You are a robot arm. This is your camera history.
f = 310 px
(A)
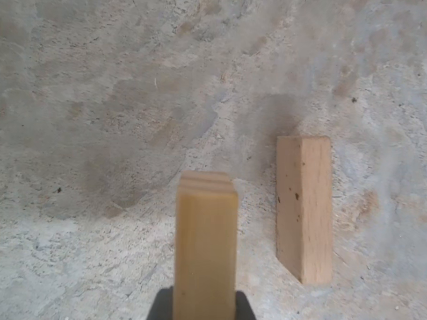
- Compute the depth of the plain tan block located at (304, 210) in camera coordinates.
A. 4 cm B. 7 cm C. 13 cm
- C
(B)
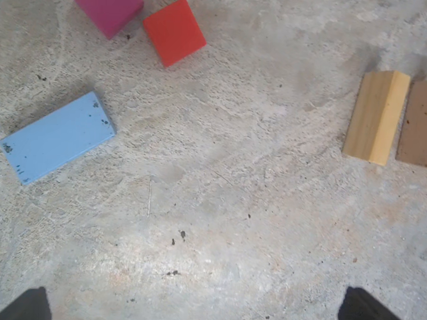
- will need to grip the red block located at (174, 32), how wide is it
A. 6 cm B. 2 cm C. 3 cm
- C
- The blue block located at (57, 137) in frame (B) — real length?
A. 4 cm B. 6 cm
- B
